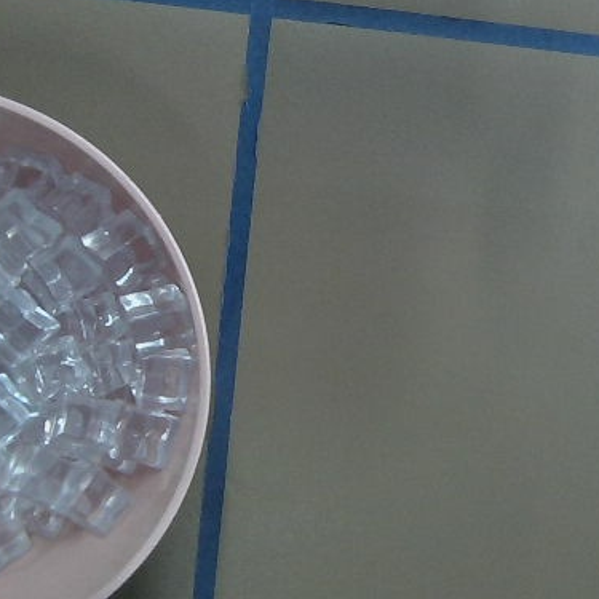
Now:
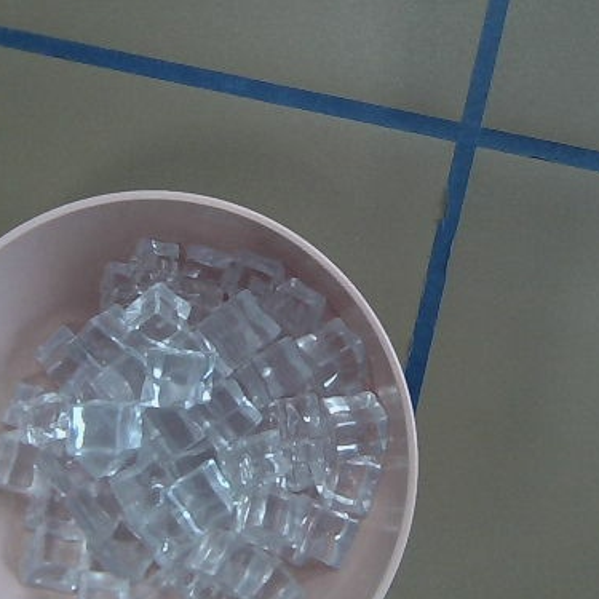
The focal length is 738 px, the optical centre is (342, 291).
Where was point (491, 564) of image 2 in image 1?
[335, 447]
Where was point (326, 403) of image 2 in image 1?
[124, 301]
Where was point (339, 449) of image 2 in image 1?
[146, 347]
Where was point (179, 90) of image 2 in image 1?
out of view
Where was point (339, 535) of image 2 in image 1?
[164, 435]
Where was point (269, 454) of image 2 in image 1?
[67, 360]
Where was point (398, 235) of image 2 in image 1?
[200, 122]
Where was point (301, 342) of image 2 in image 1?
[87, 240]
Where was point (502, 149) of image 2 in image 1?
[299, 18]
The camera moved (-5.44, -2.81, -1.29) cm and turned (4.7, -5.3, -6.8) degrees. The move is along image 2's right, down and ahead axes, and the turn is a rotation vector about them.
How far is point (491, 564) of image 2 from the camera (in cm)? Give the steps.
Match in image 1: (335, 447)
Lens distortion: small
Corrected for the turn = (335, 447) rotated by (-4.7, 5.3, 6.8) degrees = (381, 514)
Disparity in x = 381 − 491 = -110 px
Pixels from centre = 381 − 342 = 39 px
Depth = (focal length × move right − pixels from centre × move ahead) ÷ disparity = (738 × (-5.44) − 39 × (-1.29)) ÷ (-110) = (-4014.72 − (-50.31)) ÷ (-110) = -3964.41 ÷ (-110) = 36.0 cm
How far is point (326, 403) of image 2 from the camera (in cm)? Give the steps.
Match in image 1: (124, 301)
Lens distortion: small
Corrected for the turn = (124, 301) rotated by (-4.7, 5.3, 6.8) degrees = (193, 339)
Disparity in x = 193 − 326 = -133 px
Pixels from centre = 193 − 342 = -149 px
Depth = (focal length × move right − pixels from centre × move ahead) ÷ disparity = (738 × (-5.44) − (-149) × (-1.29)) ÷ (-133) = (-4014.72 − 192.21) ÷ (-133) = -4206.93 ÷ (-133) = 31.6 cm
